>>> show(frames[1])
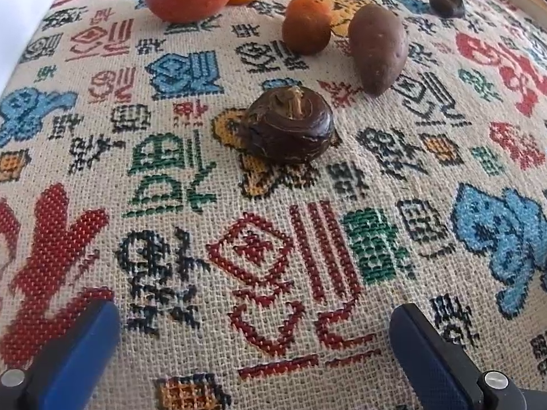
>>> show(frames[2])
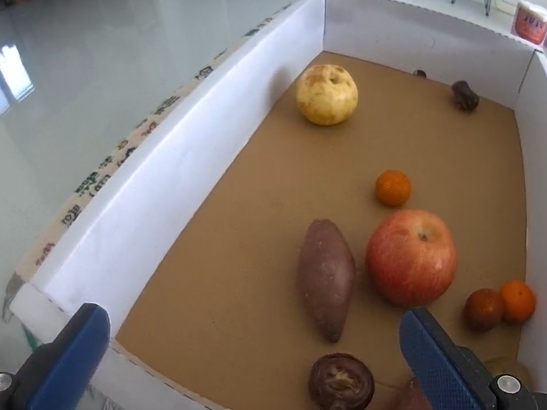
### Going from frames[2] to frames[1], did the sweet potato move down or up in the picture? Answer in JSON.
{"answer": "up"}

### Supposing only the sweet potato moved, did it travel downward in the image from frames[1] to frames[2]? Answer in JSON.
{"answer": "yes"}

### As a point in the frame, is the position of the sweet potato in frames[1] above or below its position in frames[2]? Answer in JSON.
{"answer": "above"}

